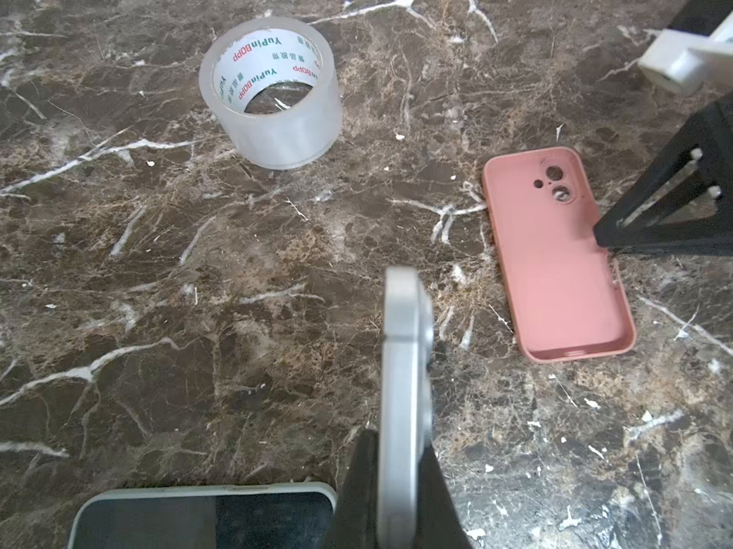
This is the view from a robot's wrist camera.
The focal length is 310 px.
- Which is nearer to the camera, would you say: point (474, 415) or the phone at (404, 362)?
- The phone at (404, 362).
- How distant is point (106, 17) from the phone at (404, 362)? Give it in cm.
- 44.5 cm.
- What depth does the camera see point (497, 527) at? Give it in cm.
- 17.9 cm.
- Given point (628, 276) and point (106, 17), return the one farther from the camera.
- Point (106, 17).
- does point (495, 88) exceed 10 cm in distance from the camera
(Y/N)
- Y.
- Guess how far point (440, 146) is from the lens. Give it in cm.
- 25.5 cm.
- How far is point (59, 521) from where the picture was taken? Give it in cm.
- 20.2 cm.
